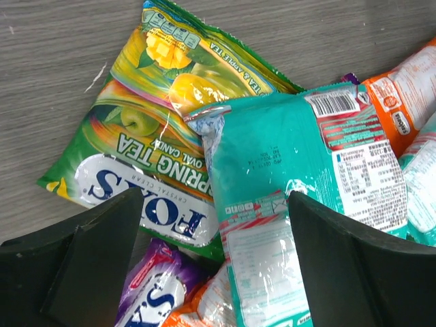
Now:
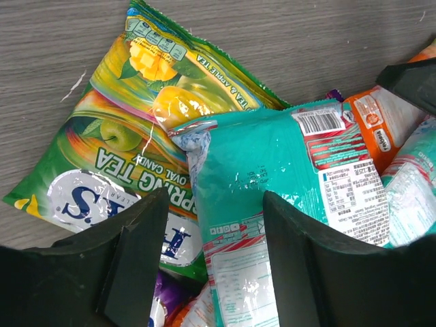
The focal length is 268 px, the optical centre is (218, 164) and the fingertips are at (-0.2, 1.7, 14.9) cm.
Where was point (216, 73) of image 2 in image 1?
[229, 59]
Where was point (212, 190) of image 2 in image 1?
[226, 171]
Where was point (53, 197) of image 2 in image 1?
[80, 180]
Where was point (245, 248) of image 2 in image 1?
[259, 226]
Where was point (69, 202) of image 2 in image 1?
[94, 184]
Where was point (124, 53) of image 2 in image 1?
[141, 44]
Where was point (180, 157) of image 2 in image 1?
[196, 142]
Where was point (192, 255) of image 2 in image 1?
[209, 236]
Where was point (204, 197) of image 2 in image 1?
[219, 178]
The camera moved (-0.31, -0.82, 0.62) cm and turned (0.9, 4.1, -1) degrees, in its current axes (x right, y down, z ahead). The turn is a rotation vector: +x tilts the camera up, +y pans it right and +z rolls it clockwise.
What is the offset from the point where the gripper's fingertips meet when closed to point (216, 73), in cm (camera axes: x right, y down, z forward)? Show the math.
Same point in image 1: (229, 59)
Lens distortion: small
Without the rotation = (229, 59) rotated by (-0.9, -4.1, 1) degrees = (212, 64)
Parallax in y = 64 - 73 = -9 px, too small to triangulate
Depth by eye: about 18.0 cm
Right of the camera = (x - centre x) * depth / focal length = (216 - 218) * 18.0 / 268 = -0.1 cm
Down from the camera = (y - centre y) * depth / focal length = (73 - 164) * 18.0 / 268 = -6.1 cm
From the fingertips = (right, down, depth) - fingertips = (-0.1, -6.1, 18.0) - (-0.2, 1.7, 14.9) = (0.1, -7.8, 3.1) cm
Between the fingers? no
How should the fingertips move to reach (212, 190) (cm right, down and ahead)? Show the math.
Same point in image 1: (226, 171)
Lens distortion: small
Without the rotation = (226, 171) rotated by (-0.9, -4.1, 1) degrees = (207, 175)
Parallax in y = 175 - 190 = -15 px
Pixels from centre = 175 - 164 = 11 px
Depth = (focal length * move down - pixels from centre * move ahead) / parallax = (268 * (-0.82) - 11 * 0.62) / (-15) = (-219.76 - 6.82) / (-15) = -226.58 / (-15) = 15.1 cm
Right of the camera = (x - centre x) * depth / focal length = (212 - 218) * 15.1 / 268 = -0.3 cm
Down from the camera = (y - centre y) * depth / focal length = (190 - 164) * 15.1 / 268 = 1.5 cm
From the fingertips = (right, down, depth) - fingertips = (-0.3, 1.5, 15.1) - (-0.2, 1.7, 14.9) = (-0.1, -0.2, 0.2) cm
Between the fingers? yes
